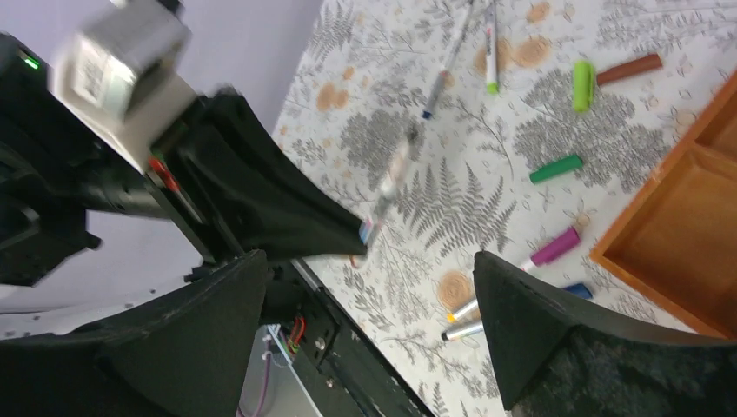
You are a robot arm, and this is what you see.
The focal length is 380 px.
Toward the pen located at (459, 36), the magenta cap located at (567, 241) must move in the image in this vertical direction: up.
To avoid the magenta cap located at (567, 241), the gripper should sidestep left.
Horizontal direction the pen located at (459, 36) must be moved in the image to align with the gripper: left.
